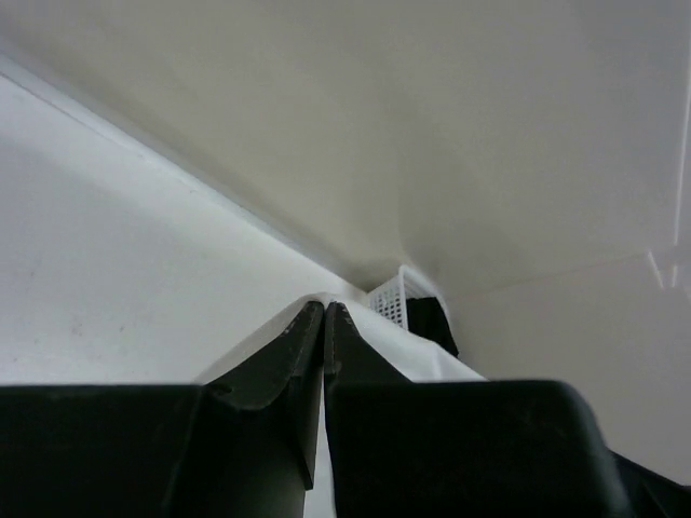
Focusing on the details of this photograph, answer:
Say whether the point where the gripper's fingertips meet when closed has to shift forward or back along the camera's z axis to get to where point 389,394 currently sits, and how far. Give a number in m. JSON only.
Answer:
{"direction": "back", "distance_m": 0.116}

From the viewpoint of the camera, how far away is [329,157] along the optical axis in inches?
20.91

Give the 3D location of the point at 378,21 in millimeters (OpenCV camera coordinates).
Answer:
(36, -213, 365)

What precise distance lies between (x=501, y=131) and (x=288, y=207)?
0.312 meters

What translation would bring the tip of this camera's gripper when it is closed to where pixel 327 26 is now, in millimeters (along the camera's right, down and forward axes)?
(-4, -229, 222)

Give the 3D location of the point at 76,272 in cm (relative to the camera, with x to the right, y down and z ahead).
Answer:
(-24.6, 0.7, 39.3)

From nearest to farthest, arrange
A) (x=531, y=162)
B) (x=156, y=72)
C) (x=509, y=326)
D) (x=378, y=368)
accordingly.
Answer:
1. (x=378, y=368)
2. (x=156, y=72)
3. (x=531, y=162)
4. (x=509, y=326)

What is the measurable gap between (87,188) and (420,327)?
638mm

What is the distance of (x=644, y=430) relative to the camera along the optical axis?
0.684 meters

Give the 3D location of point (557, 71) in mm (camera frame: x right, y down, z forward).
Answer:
(216, -190, 409)

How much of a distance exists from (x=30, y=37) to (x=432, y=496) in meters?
0.509

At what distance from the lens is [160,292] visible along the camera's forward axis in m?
0.463

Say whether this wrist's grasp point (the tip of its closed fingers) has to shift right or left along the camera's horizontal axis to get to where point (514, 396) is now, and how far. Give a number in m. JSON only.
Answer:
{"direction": "right", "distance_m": 0.019}

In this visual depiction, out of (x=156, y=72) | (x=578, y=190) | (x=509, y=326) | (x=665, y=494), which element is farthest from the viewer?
(x=509, y=326)

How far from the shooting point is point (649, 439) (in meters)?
0.676

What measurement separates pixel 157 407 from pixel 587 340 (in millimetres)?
894

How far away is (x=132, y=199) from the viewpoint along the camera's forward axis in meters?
0.465

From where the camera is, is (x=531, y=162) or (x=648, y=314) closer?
(x=531, y=162)

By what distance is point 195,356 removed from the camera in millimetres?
480

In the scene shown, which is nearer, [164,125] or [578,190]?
[164,125]

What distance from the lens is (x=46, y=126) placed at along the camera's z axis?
1.330ft

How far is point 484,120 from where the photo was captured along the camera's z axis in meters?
0.469

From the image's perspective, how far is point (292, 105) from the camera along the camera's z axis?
0.455 m

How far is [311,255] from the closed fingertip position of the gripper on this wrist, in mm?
587

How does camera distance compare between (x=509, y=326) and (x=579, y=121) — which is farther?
(x=509, y=326)

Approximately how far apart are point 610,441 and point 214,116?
0.797 m

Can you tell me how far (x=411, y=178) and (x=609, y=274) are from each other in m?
0.488
